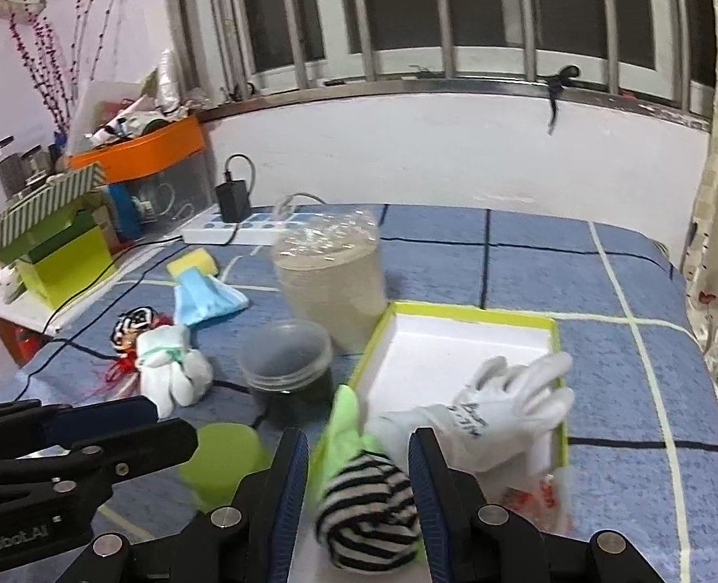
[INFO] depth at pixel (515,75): 609 mm.
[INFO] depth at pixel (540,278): 438 mm.
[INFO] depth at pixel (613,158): 549 mm.
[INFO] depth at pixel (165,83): 708 mm.
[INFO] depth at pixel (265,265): 528 mm.
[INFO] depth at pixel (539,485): 192 mm.
